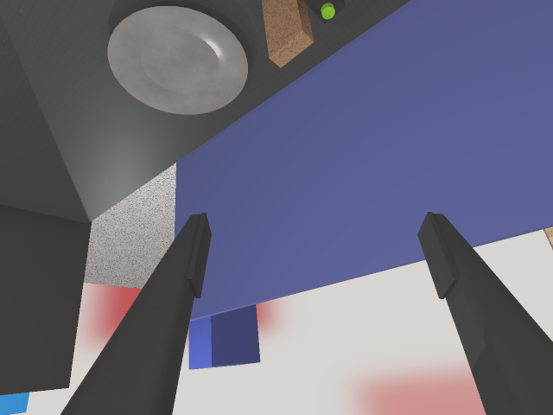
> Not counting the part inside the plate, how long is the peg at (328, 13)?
0.008 m
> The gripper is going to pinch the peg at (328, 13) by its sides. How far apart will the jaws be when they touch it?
0.017 m
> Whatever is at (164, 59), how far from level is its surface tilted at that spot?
0 degrees
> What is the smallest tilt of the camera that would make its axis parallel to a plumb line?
65 degrees
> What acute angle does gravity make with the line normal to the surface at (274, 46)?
90 degrees
